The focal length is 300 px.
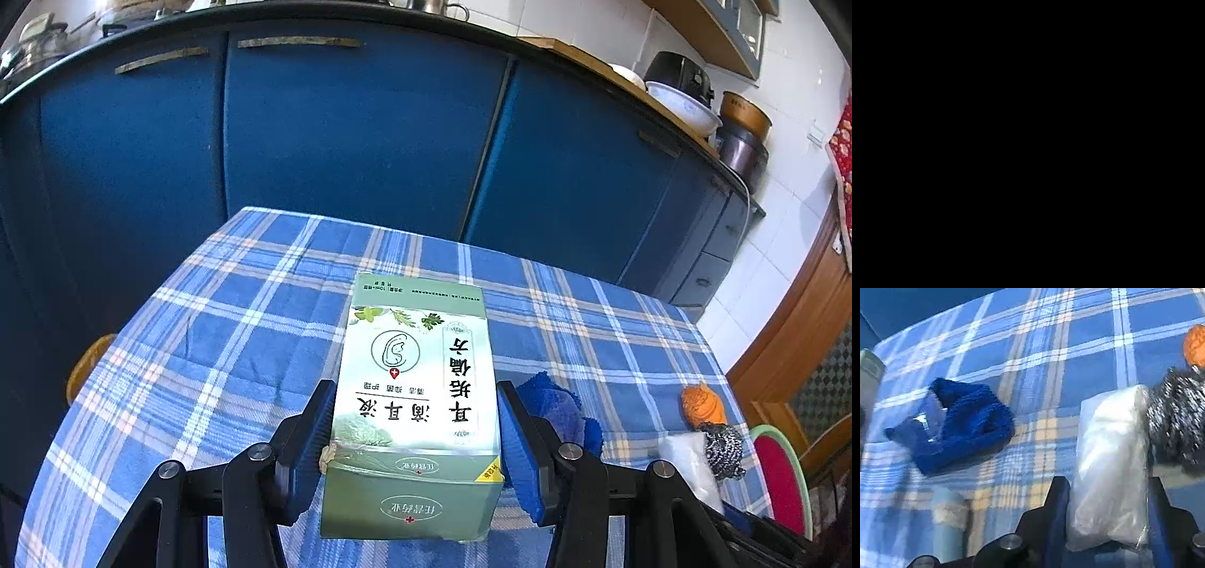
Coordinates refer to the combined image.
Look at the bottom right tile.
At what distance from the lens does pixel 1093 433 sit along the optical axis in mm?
116

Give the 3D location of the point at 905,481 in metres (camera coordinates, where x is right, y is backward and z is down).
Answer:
(-0.097, -0.206, 0.040)

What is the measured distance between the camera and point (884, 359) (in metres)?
0.377

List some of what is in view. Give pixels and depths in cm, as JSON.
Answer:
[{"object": "white bag", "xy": [1111, 462], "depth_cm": 10.4}]

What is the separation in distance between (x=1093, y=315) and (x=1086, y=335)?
0.027 m

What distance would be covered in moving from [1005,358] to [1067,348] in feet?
0.179

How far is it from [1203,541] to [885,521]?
0.673 feet

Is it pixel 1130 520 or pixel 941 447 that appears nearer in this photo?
pixel 1130 520

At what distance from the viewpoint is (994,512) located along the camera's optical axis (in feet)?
0.514

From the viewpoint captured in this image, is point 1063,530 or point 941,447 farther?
point 941,447

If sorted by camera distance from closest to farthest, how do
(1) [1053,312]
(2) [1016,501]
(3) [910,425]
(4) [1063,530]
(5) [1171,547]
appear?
(5) [1171,547], (4) [1063,530], (2) [1016,501], (3) [910,425], (1) [1053,312]

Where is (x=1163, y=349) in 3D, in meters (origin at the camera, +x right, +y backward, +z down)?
(0.082, -0.169, -0.050)

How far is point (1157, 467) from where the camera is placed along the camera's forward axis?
12.9cm

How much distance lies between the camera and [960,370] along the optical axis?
0.843 feet

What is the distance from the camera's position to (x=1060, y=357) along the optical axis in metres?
0.207

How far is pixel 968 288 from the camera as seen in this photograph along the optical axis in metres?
0.498

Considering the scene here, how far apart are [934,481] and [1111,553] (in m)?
0.126

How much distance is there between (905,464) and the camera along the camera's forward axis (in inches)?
8.54
